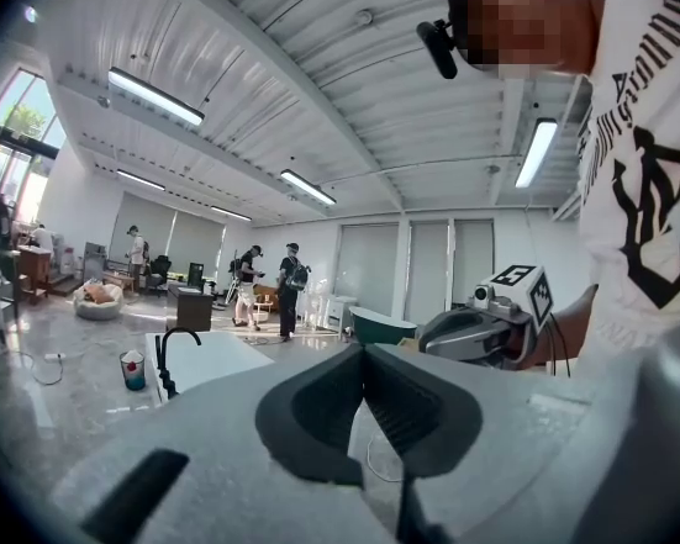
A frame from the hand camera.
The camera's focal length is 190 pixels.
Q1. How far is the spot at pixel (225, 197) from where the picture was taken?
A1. 14.5 feet

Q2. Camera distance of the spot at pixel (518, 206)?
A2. 7.5 feet

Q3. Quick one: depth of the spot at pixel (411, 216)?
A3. 12.0 feet

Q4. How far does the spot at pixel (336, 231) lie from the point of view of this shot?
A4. 15.0 feet

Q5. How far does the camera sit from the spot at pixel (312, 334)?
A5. 12.5 feet

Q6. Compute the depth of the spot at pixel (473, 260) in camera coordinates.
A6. 9.9 feet

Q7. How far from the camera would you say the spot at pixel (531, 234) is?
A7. 7.6 feet

